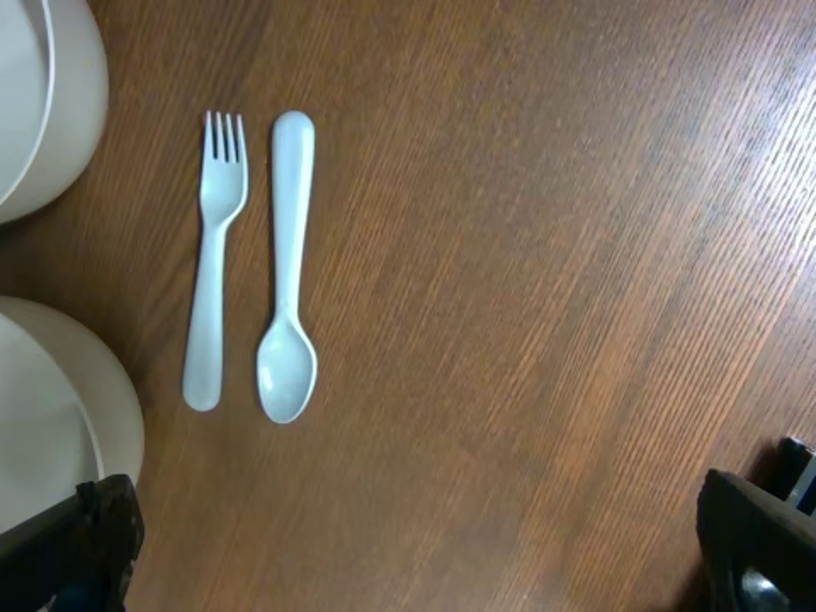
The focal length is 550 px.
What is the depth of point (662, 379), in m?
0.279
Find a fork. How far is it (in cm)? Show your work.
Pixel: (223, 194)
Edge pixels: (204, 411), (230, 114)
Apparent span = √((230 - 204)² + (411 - 114)²) = 298 px
Real span ≈ 16.2 cm
Depth = focal length · real span / apparent span = 550 · 16.2 / 298 = 29.9 cm
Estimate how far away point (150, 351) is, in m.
0.315
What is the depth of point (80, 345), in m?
0.277
